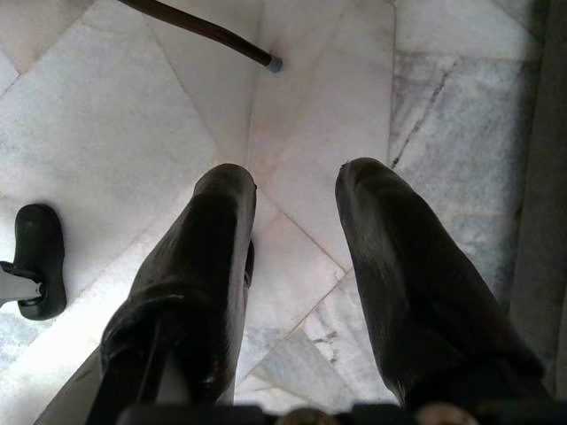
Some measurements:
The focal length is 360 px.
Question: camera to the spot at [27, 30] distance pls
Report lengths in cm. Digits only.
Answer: 61.8

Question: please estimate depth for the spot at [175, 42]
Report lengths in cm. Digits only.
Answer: 62.5

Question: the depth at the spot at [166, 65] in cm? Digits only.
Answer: 62.6

